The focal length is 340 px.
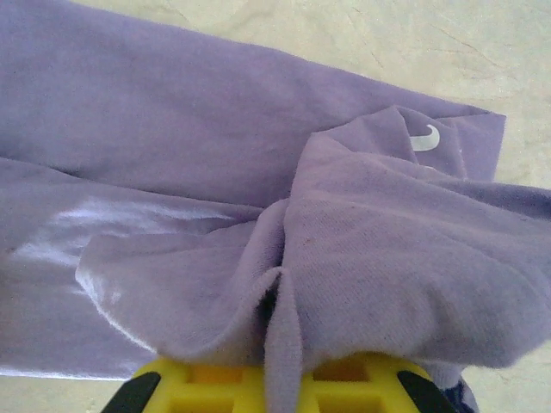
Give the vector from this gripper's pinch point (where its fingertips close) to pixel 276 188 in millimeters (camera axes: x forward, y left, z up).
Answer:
(112, -2, 46)

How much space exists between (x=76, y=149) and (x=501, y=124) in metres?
0.27

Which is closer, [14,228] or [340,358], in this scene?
[340,358]

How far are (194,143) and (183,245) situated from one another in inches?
2.35

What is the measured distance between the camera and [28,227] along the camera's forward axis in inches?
7.46

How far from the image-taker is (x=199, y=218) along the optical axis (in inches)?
7.81

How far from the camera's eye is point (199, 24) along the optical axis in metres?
0.19

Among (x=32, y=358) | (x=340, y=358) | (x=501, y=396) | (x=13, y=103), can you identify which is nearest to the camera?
(x=340, y=358)

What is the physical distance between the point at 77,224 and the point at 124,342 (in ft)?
0.26

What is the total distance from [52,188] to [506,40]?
0.977 feet

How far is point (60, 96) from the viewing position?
0.19 m

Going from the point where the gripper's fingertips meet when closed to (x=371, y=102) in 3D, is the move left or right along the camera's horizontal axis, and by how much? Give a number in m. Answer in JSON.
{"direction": "right", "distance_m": 0.060}

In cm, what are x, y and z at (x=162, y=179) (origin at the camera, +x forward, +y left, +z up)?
(19.8, 6.4, 1.7)

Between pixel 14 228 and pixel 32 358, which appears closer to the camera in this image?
pixel 14 228

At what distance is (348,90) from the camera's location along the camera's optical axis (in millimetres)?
205

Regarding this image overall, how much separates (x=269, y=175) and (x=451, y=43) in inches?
5.81

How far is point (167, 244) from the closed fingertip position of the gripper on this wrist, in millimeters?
117

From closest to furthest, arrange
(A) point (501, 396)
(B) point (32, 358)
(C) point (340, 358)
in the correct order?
1. (C) point (340, 358)
2. (B) point (32, 358)
3. (A) point (501, 396)

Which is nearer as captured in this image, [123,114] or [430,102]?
[123,114]

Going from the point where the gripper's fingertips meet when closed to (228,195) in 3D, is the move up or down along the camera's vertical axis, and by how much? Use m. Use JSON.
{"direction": "up", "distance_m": 0.042}

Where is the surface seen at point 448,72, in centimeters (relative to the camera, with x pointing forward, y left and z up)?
(22.1, -11.7, 8.9)

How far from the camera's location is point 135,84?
0.19 m

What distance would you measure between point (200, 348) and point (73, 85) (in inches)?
7.17

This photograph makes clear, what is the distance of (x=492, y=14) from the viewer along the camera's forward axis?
0.22 m

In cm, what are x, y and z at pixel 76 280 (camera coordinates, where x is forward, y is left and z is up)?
(20.1, 11.7, -4.4)

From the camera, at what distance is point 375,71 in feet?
0.70

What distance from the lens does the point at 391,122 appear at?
0.656ft
